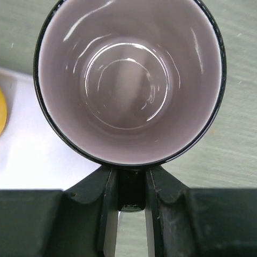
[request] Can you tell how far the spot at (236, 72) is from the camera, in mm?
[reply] I'd say 234 millimeters.
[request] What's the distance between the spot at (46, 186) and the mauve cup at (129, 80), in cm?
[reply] That's roughly 14.9 centimeters.
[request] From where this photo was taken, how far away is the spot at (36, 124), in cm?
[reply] It's roughly 21.4 centimeters from the lens.
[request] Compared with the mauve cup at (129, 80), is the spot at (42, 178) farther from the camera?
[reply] yes
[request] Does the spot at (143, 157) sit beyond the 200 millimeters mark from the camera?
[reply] no
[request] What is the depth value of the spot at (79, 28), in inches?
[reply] Around 4.3 inches.
